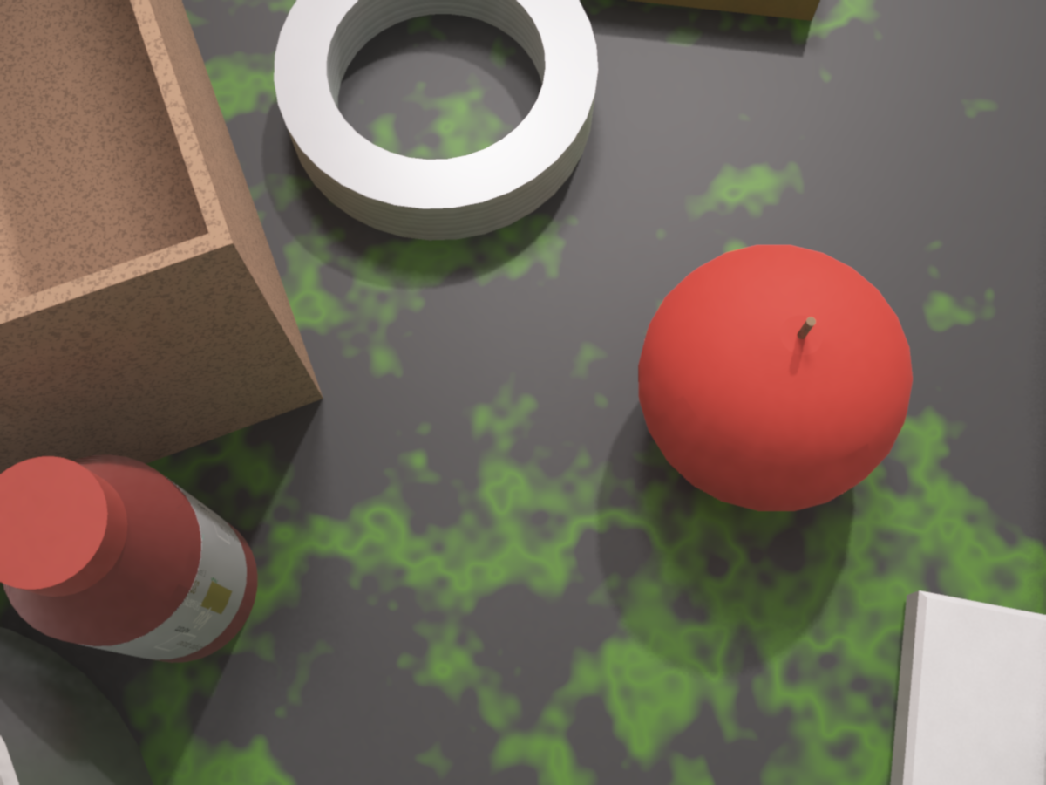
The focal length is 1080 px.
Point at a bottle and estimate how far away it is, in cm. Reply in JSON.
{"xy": [121, 559], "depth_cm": 25.5}
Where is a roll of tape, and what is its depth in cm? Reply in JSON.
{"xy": [437, 185], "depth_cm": 36.1}
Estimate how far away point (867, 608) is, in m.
0.343
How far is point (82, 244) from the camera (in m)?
0.377
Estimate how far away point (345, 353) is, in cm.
36.8
